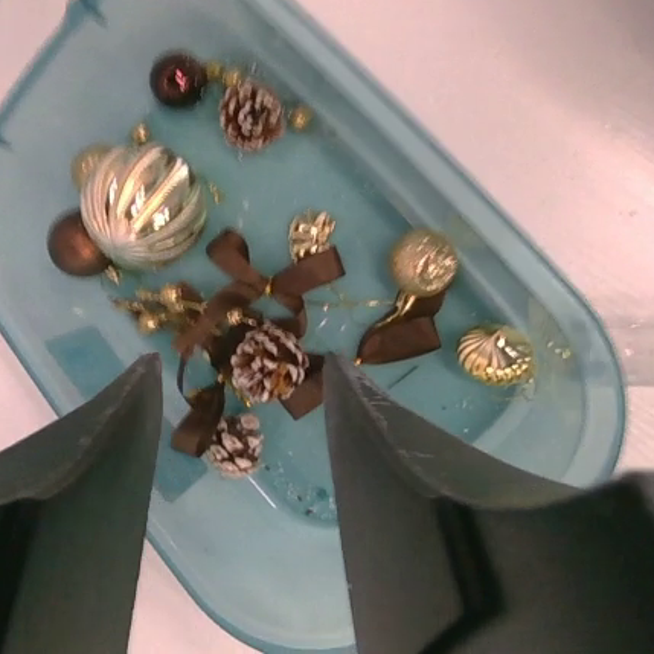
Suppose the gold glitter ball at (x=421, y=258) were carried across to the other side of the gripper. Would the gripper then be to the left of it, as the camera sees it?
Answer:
no
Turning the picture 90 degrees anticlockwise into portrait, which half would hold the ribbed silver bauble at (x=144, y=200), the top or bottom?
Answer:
bottom
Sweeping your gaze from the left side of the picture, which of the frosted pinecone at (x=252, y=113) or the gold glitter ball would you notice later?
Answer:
the gold glitter ball
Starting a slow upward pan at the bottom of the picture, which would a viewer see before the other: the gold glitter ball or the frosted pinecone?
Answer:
the gold glitter ball
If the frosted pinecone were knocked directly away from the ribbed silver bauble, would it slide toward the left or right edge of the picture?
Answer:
right
